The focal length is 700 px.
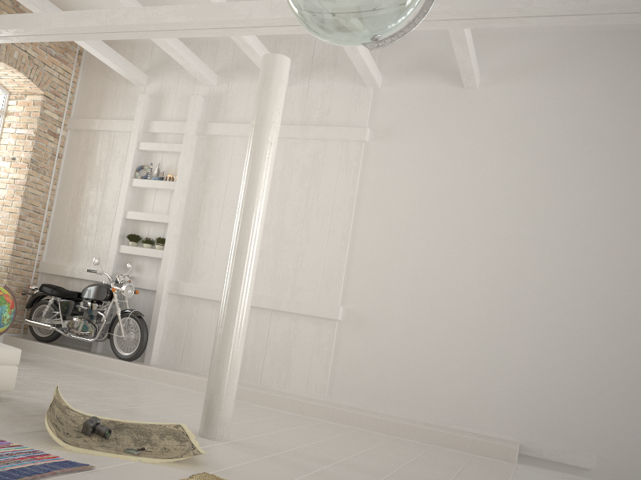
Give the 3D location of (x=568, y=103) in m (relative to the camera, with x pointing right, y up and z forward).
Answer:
(2.71, 1.52, 8.35)

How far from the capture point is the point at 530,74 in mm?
8519

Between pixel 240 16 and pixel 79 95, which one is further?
pixel 79 95

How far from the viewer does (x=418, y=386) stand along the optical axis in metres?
8.24

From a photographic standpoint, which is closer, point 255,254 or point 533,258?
point 255,254

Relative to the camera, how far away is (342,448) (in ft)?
20.3

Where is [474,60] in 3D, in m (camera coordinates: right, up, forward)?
(1.66, 1.97, 8.06)

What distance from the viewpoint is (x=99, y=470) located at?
363 cm

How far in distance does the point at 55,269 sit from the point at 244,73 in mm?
3950

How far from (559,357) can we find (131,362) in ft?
16.4

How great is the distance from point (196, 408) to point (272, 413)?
3.66 feet

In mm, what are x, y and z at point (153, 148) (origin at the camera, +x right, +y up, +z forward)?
(-2333, 1297, 9629)

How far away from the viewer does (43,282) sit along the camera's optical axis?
9.94m

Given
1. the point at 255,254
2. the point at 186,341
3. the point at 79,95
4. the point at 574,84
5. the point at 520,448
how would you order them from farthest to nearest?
the point at 79,95 → the point at 186,341 → the point at 574,84 → the point at 520,448 → the point at 255,254

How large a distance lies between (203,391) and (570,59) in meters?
5.68

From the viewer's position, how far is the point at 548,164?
8.28 metres

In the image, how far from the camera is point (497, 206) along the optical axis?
836cm

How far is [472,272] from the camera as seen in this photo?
8.30 m

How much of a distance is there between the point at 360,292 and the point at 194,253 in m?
2.30

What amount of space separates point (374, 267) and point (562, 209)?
2.12 m

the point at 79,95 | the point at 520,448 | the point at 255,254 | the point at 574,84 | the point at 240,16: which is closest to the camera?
the point at 255,254

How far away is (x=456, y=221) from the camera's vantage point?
8.45m

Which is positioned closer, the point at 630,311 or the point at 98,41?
the point at 630,311
